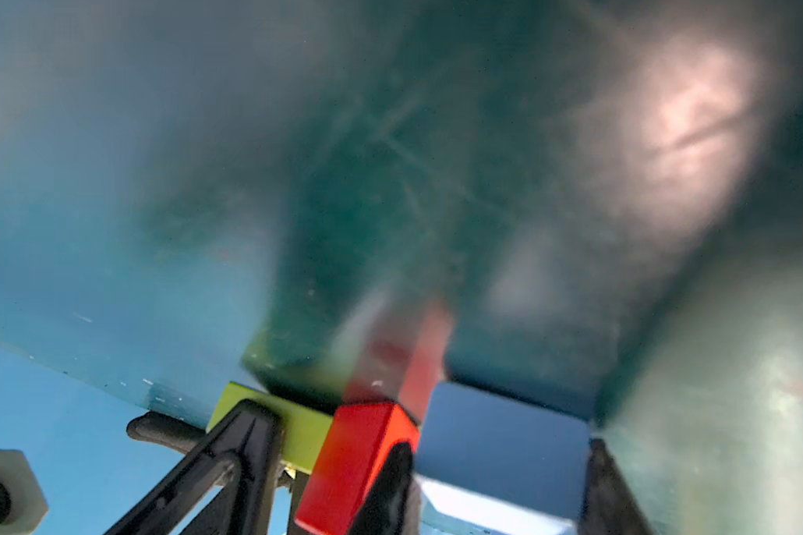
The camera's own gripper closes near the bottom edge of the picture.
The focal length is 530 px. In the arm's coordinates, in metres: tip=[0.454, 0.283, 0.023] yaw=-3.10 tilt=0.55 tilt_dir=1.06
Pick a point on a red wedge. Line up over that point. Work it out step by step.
Red wedge: at (356, 465)
Going straight down, the gripper lands at: (500, 503)
Error right in the image ≈ -0.036 m
Error up in the image ≈ -0.035 m (measured parallel to the ground, though from here the point appears above the landing spot)
Image right, in the arm's axes = (cos(yaw), sin(yaw)) = (cos(-3.10), sin(-3.10)) = (-0.999, -0.042)
Image up, in the arm's axes = (-sin(yaw), cos(yaw)) = (0.042, -0.999)
Move = error right × image right + error up × image up = -0.036 × (-0.999, -0.042) + (-0.035) × (0.042, -0.999) = (0.034, 0.036) m
Goal = tip + move = (0.454, 0.283) + (0.034, 0.036) = (0.488, 0.319) m
Length of the move = √(0.034² + 0.036²) = 0.050 m
Already lined up (within 0.02 m)? 0.050 ≥ 0.02, so no
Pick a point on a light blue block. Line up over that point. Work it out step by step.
Light blue block: at (504, 455)
Going straight down, the gripper lands at: (500, 503)
Error right in the image ≈ -0.001 m
Error up in the image ≈ 0.016 m
Image right, in the arm's axes = (cos(yaw), sin(yaw)) = (cos(-3.10), sin(-3.10)) = (-0.999, -0.042)
Image up, in the arm's axes = (-sin(yaw), cos(yaw)) = (0.042, -0.999)
Move = error right × image right + error up × image up = -0.001 × (-0.999, -0.042) + 0.016 × (0.042, -0.999) = (0.002, -0.016) m
Goal = tip + move = (0.454, 0.283) + (0.002, -0.016) = (0.456, 0.267) m
Length of the move = √(0.002² + (-0.016)²) = 0.016 m
Already lined up (within 0.02 m)? 0.016 < 0.02, so yes
